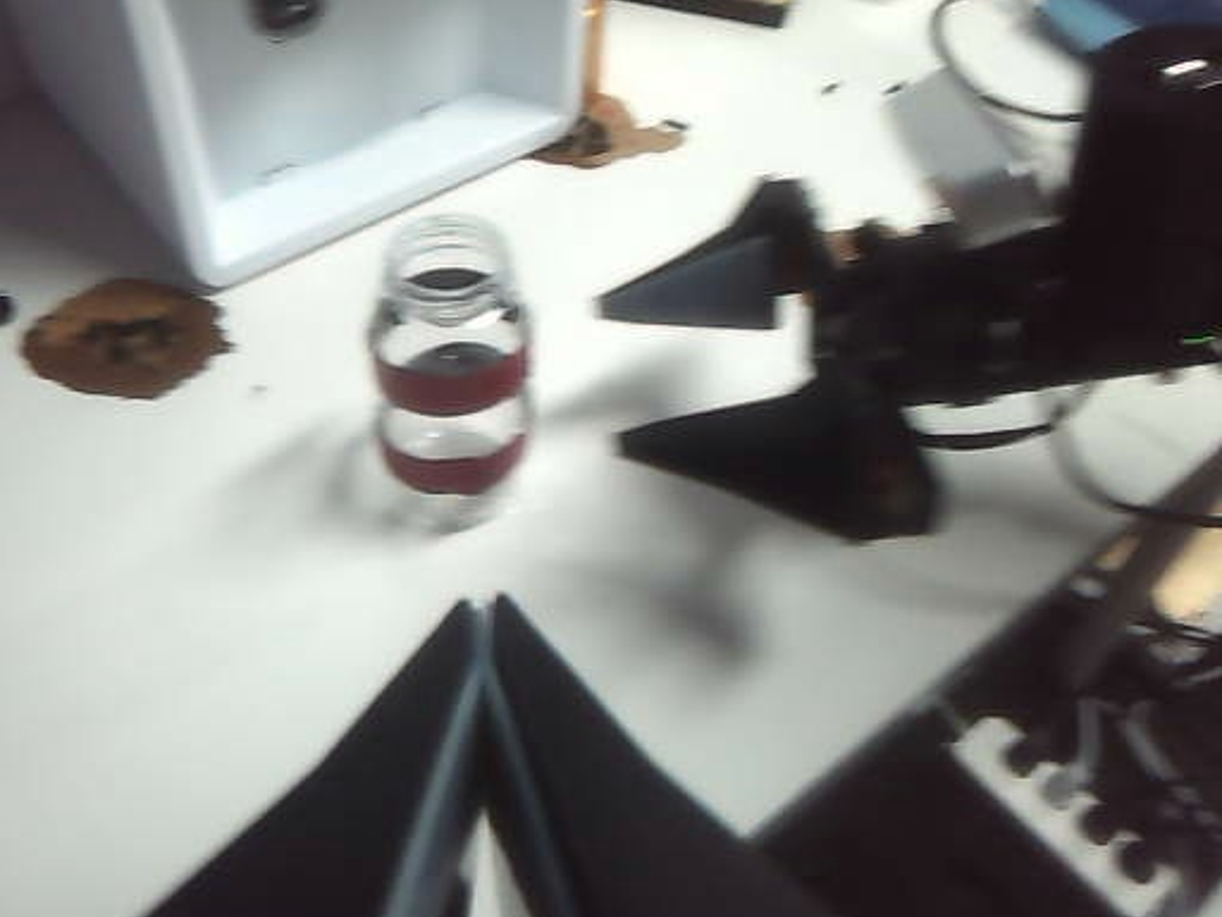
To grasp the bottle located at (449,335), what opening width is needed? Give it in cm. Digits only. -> 5.7
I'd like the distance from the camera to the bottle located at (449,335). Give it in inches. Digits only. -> 14.9
